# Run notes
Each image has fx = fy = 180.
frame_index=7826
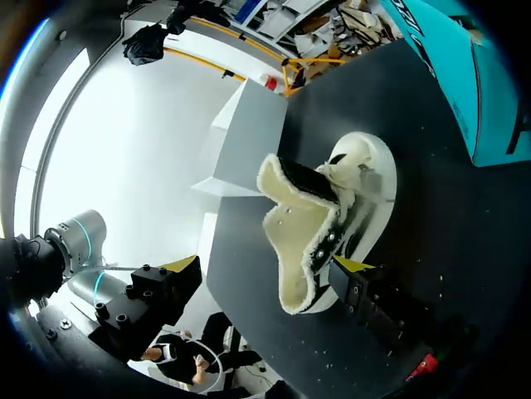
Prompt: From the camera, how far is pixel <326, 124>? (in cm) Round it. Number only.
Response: 31

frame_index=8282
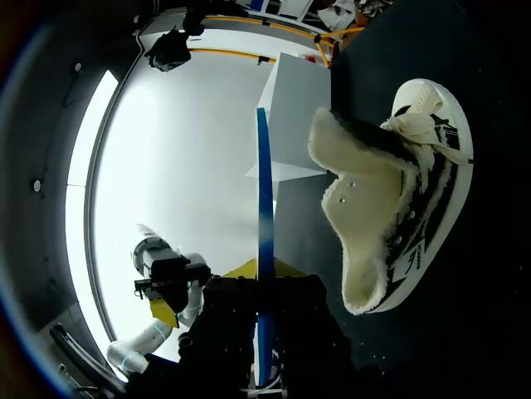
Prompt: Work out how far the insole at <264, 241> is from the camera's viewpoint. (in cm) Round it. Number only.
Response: 9

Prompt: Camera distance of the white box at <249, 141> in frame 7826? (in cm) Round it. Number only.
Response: 40

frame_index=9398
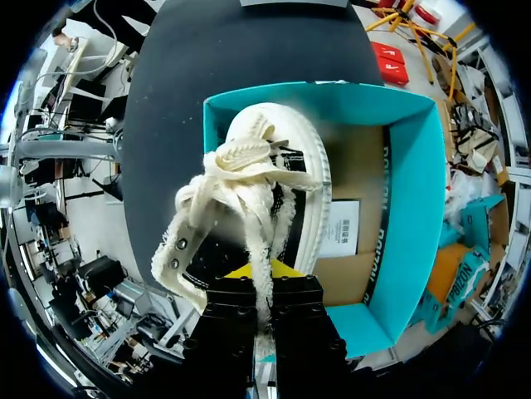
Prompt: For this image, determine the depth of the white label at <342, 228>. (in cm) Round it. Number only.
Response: 31

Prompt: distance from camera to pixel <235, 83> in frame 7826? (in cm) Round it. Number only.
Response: 158

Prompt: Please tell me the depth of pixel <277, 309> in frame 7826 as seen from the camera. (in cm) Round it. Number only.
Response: 28

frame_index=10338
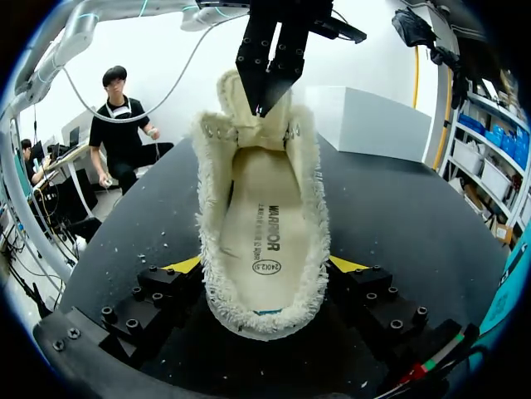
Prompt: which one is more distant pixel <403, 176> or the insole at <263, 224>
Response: pixel <403, 176>

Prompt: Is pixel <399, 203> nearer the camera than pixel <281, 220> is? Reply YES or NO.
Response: NO

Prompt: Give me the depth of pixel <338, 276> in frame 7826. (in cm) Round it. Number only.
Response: 9

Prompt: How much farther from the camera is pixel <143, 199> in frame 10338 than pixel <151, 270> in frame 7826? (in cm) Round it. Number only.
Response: 12

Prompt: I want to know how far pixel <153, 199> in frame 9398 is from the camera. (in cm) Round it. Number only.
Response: 37

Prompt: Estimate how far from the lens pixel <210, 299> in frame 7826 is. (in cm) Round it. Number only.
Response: 138

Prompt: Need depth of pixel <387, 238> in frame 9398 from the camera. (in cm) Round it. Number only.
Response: 26

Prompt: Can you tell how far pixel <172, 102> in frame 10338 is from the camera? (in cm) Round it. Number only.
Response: 122

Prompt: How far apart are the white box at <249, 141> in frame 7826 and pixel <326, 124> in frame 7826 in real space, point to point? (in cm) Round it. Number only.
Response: 18

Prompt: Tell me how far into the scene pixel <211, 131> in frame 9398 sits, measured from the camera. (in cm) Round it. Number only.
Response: 17

